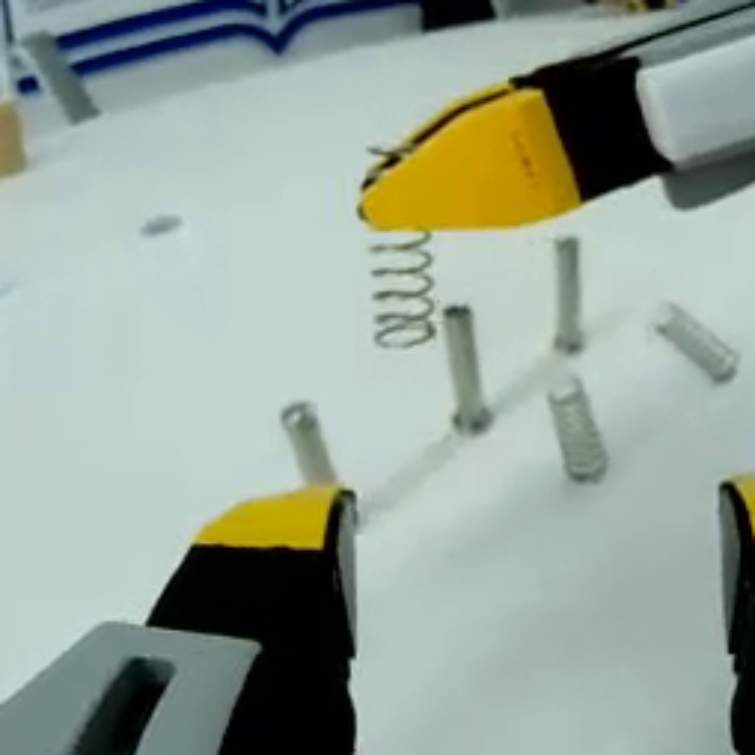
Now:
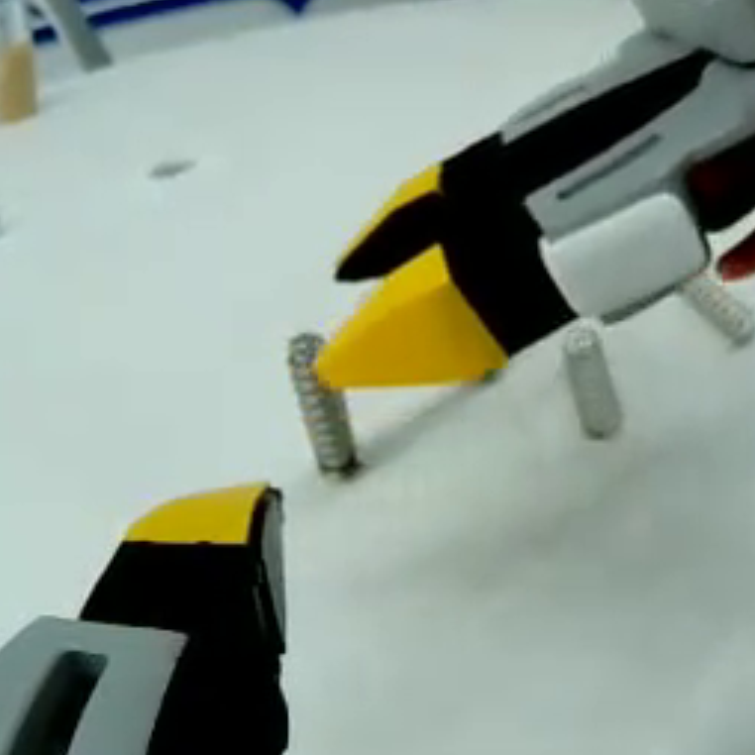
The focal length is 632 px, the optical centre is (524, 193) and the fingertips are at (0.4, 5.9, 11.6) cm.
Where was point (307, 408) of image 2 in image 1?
[305, 469]
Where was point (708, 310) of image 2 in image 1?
[690, 350]
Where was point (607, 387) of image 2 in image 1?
[591, 432]
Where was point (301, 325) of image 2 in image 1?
[294, 394]
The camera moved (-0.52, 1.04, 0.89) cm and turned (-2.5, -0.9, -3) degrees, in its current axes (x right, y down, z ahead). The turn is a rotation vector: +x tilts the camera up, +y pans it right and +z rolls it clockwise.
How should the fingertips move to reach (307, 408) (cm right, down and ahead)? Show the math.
Same point in image 1: (305, 469)
Lens distortion: too large to triangulate
Estimated depth ≈ 18.4 cm
Right of the camera ≈ -6.9 cm
Down from the camera ≈ 6.8 cm
From the fingertips = (right, down, depth) - fingertips = (-6.9, 6.8, 18.4) - (0.4, 5.9, 11.6) = (-7.3, 0.9, 6.8) cm
Would closing now pinch that exact spot? no
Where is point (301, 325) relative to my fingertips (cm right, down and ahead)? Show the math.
Same point in image 1: (294, 394)
Lens distortion: too large to triangulate
Estimated depth ≈ 28.1 cm
Right of the camera ≈ -10.5 cm
Down from the camera ≈ 6.2 cm
From the fingertips = (right, down, depth) - fingertips = (-10.5, 6.2, 28.1) - (0.4, 5.9, 11.6) = (-10.9, 0.3, 16.5) cm
Would closing now pinch that exact spot? no
